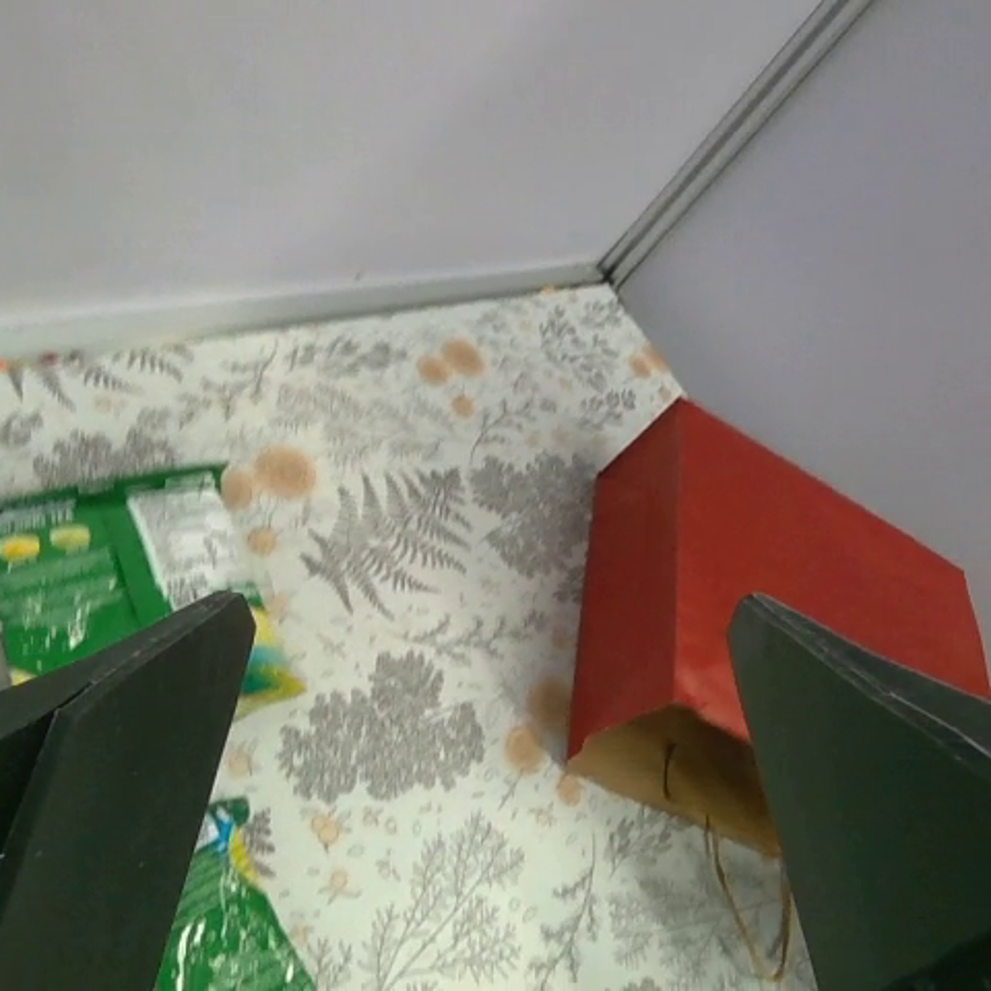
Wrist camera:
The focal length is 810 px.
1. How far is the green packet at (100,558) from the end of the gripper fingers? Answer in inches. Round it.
13 inches
